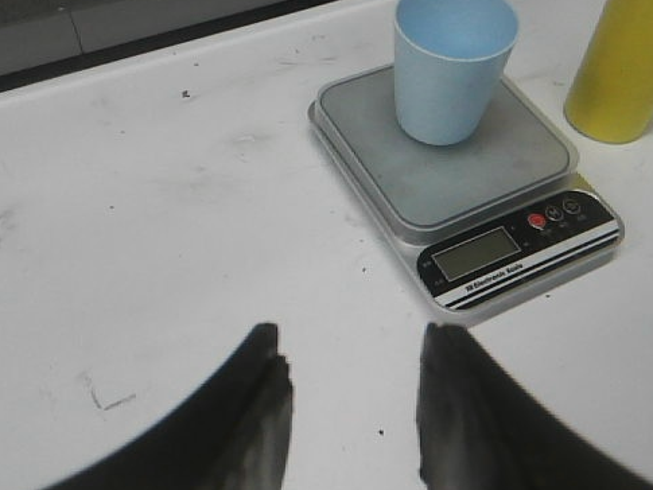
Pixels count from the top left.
distance between the scale at pixel (497, 216) and point (195, 16):
30.4 cm.
point (637, 366) distance from point (268, 448):
34.8 cm.
estimated depth of the scale at pixel (497, 216):
42.3 cm.
depth at point (194, 303):
40.9 cm.
depth reading for point (268, 448):
10.0 cm.
